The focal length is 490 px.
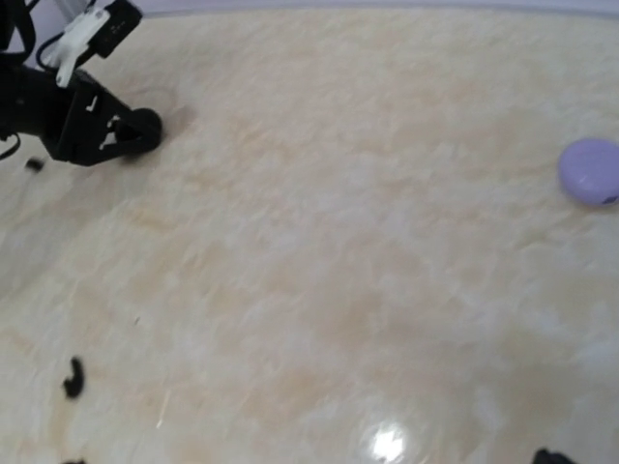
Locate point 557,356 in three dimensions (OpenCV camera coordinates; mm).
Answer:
(131, 64, 234)

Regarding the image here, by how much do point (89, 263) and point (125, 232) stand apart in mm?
39

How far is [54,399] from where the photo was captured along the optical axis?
31.4 cm

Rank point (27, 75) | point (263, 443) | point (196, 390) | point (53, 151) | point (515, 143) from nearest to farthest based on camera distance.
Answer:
1. point (263, 443)
2. point (196, 390)
3. point (515, 143)
4. point (27, 75)
5. point (53, 151)

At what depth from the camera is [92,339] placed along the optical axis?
33.7 cm

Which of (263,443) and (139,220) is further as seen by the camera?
(139,220)

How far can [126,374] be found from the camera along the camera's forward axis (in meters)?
0.310

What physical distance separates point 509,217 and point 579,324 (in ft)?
0.268

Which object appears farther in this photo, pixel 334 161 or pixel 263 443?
pixel 334 161

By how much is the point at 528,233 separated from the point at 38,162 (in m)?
0.500

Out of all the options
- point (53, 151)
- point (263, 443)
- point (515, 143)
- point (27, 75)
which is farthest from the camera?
point (53, 151)

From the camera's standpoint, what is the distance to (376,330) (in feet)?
0.909

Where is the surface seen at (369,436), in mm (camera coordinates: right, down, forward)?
(33, 105, 241)

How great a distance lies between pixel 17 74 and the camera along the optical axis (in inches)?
13.81

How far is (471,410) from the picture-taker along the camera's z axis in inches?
9.17

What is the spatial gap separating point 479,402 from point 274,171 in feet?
0.762

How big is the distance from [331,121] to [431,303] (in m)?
0.191

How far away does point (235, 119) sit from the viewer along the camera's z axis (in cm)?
44.8

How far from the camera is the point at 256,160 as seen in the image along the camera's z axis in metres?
0.401

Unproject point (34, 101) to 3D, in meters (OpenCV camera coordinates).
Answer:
(-0.219, -0.106, 0.363)

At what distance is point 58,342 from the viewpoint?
1.134 feet

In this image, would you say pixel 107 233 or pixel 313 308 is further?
pixel 107 233

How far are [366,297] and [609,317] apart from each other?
138 millimetres
